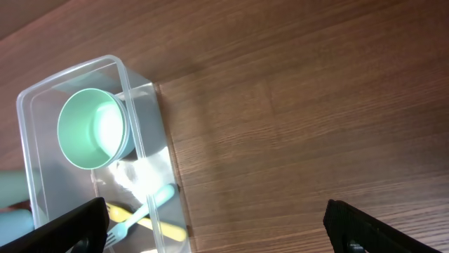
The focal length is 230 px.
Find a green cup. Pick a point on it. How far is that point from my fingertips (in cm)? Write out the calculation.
Where the fingertips would meet: at (222, 209), depth: about 9.5 cm
Green cup: at (94, 127), depth: about 38.1 cm
Ahead = object depth - fingertip depth = 38.1 - 9.5 = 28.6 cm
Right of the fingertips: about -21.6 cm
Down from the fingertips: about -3.2 cm
Straight-line distance = sqrt(ahead^2 + right^2 + down^2) = sqrt(28.6^2 + (-21.6)^2 + (-3.2)^2) = 36.0 cm
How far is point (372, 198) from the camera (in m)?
0.293
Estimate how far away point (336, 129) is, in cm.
30.9
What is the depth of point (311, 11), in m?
0.326
